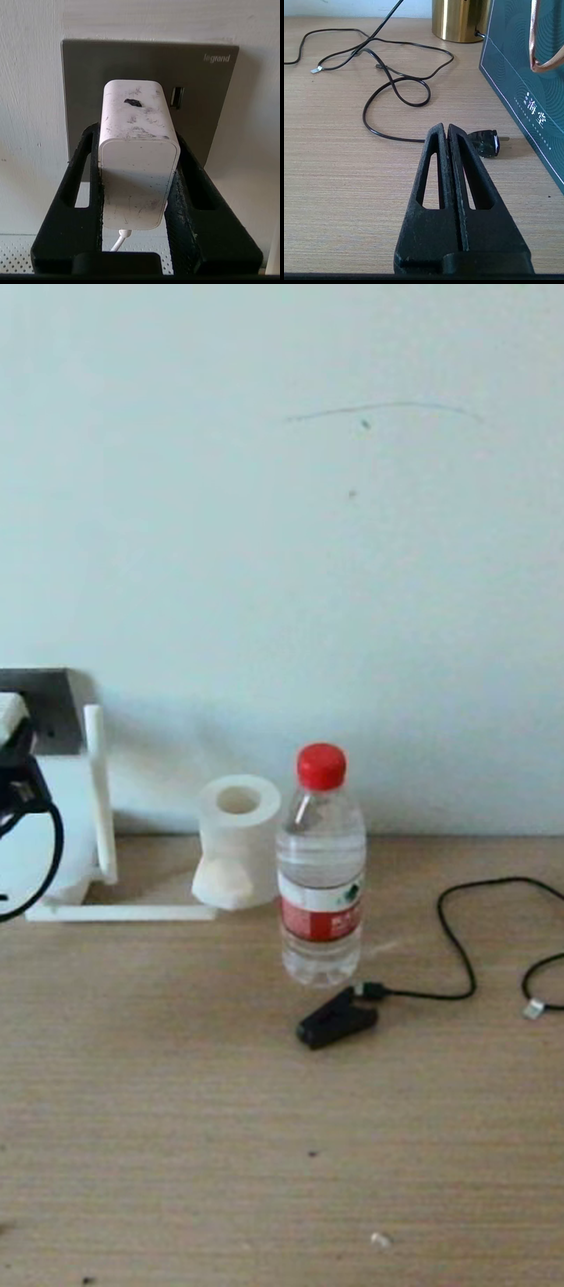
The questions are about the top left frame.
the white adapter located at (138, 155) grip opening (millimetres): 29
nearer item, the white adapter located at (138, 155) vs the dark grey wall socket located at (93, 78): white adapter
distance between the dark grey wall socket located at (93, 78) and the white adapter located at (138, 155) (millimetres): 58
